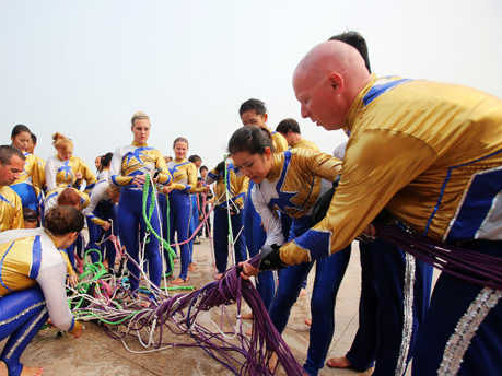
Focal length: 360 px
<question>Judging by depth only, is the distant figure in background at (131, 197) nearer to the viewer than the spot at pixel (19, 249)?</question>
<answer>no</answer>
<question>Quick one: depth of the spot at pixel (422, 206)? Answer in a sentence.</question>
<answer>The depth at the spot at pixel (422, 206) is 125 centimetres.</answer>
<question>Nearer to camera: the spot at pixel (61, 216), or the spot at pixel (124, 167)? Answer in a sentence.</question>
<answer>Between the spot at pixel (61, 216) and the spot at pixel (124, 167), the one more in the foreground is the spot at pixel (61, 216).</answer>
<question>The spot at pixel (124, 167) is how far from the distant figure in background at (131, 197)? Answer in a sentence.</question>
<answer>The spot at pixel (124, 167) lies at a distance from the distant figure in background at (131, 197) of about 31 centimetres.</answer>
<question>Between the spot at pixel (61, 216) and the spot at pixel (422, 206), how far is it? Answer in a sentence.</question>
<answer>The distance separating the spot at pixel (422, 206) and the spot at pixel (61, 216) is roughly 181 centimetres.</answer>
